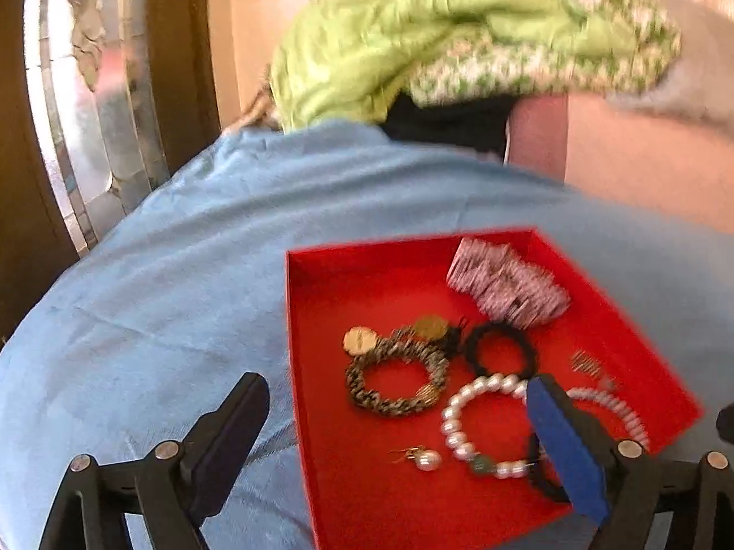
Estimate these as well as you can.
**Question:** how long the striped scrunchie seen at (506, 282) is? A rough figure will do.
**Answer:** 0.10m

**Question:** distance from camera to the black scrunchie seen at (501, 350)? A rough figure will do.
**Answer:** 0.24m

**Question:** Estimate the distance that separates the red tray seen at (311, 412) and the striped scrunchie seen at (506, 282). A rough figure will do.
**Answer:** 0.17m

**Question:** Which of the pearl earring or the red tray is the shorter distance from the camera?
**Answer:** the pearl earring

